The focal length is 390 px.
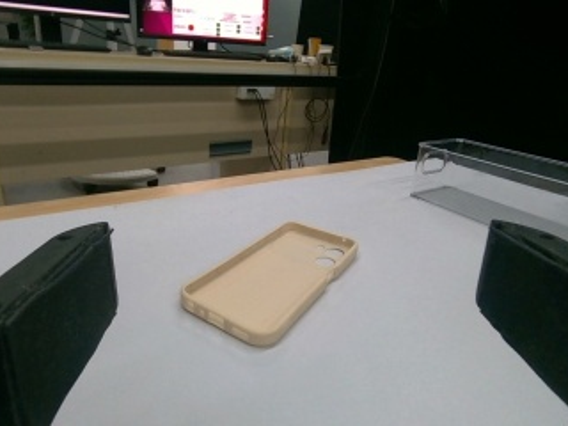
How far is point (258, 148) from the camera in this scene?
176.8 cm

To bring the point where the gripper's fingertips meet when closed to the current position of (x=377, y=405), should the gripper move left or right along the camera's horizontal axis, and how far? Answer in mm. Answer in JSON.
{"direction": "right", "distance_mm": 49}

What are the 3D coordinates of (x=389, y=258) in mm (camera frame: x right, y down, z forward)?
(99, 43, 372)

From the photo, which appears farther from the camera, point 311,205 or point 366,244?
point 311,205

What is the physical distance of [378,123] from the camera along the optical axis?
152.3 cm

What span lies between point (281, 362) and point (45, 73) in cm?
100.9

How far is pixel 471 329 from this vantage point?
283 mm

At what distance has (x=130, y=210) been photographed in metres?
0.414

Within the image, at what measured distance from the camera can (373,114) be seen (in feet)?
5.041

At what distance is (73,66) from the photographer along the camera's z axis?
1202 millimetres

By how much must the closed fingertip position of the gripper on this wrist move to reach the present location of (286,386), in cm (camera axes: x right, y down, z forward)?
(0.0, 9.1, 10.4)

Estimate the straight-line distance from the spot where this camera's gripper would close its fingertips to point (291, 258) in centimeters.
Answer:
24.2

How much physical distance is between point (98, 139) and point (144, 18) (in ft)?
2.048

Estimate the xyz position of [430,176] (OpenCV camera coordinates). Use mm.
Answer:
(193, -48, 525)

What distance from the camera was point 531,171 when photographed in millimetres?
504

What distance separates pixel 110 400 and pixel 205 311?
8.1 cm

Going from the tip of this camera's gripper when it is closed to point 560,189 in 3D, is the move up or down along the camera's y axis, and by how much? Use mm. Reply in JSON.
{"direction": "up", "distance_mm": 32}

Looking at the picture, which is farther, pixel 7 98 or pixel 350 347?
pixel 7 98

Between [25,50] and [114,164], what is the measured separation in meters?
0.460

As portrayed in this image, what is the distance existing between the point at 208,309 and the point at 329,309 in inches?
3.53

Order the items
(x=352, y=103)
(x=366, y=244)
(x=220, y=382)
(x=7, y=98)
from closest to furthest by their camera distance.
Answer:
1. (x=220, y=382)
2. (x=366, y=244)
3. (x=7, y=98)
4. (x=352, y=103)

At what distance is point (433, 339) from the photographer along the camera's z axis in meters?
0.269

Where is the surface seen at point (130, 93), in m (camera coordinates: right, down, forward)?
(-0.554, -0.433, 1.342)

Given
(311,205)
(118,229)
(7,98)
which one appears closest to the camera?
(118,229)

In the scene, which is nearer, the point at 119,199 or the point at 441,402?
the point at 441,402

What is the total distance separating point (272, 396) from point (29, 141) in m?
1.362

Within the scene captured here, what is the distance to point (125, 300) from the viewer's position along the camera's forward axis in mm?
269
